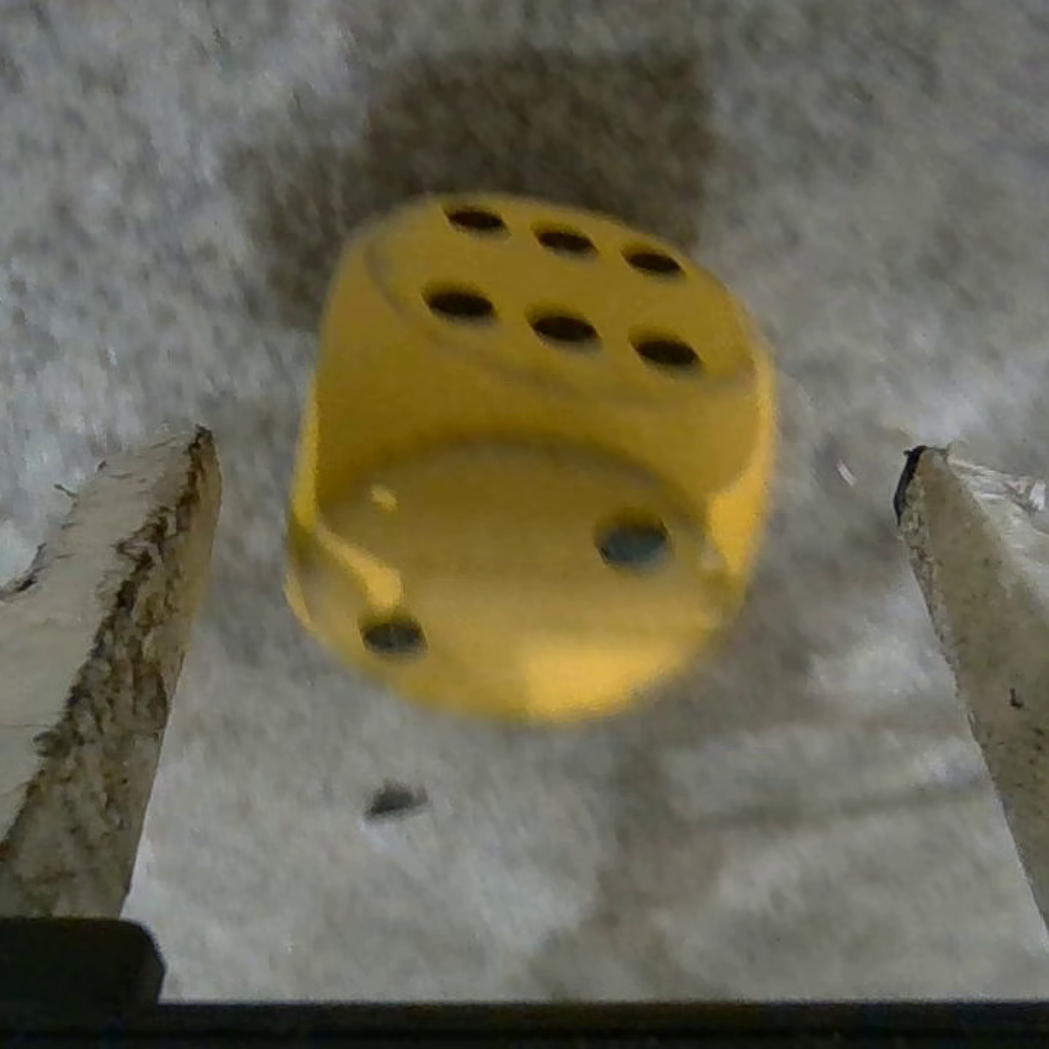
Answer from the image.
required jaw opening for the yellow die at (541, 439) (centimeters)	5.1
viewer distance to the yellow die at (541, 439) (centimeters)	9.6
